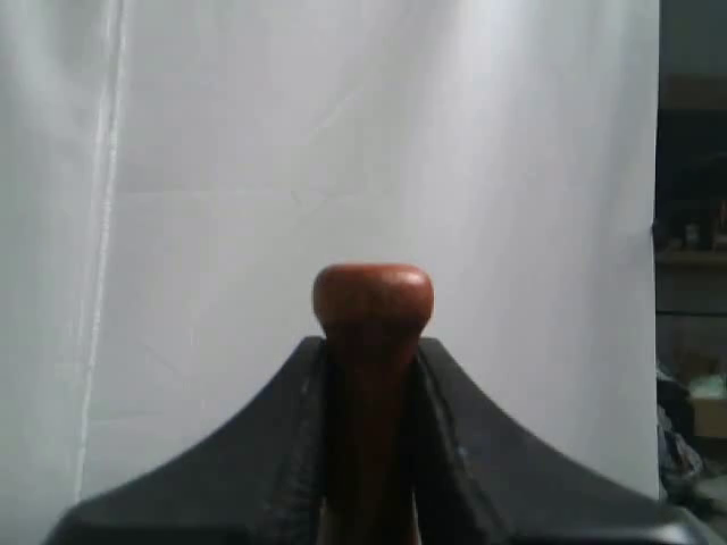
[request] what's the real distance the surface at column 211, row 454 to the surface at column 225, row 109
[reply] 0.574 m
[request] Need depth of the surface at column 342, row 377 from the camera.
[reply] 0.095 m
[request] How far does the camera sit from the surface at column 446, row 483?
[reply] 0.063 m
[request] Tell me the distance from the camera to the surface at column 406, row 115.
[reply] 0.614 m
[request] which one is more distant the surface at column 723, row 462 or the surface at column 225, row 109
[reply] The surface at column 723, row 462
[request] Order the surface at column 23, row 236 and the surface at column 211, row 454 by distance to the camera: which is closest?
[reply] The surface at column 211, row 454
[request] What's the length of the vector from the surface at column 342, row 377 to the surface at column 23, row 236?
[reply] 0.606 m
